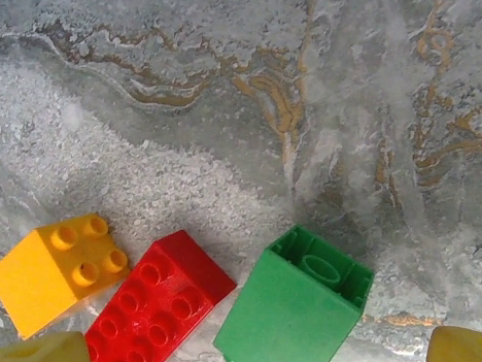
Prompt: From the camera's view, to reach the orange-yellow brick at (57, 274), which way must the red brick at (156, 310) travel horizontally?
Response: left

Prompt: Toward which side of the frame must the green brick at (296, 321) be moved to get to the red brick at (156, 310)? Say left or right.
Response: left

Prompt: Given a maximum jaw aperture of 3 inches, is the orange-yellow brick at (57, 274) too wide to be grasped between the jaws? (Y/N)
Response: N

